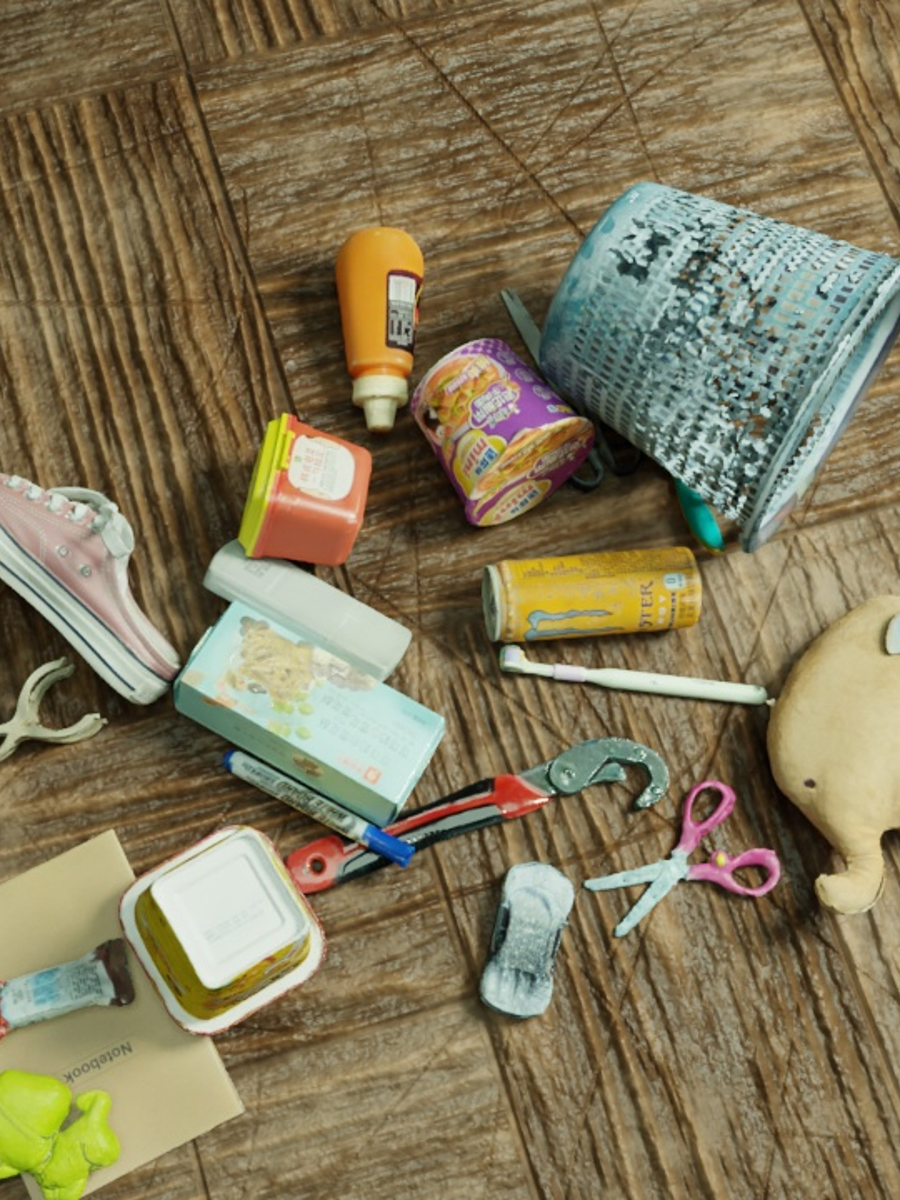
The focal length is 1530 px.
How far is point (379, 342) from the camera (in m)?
1.10
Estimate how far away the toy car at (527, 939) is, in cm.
102.4
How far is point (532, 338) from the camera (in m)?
1.14
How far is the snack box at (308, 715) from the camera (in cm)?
104.7
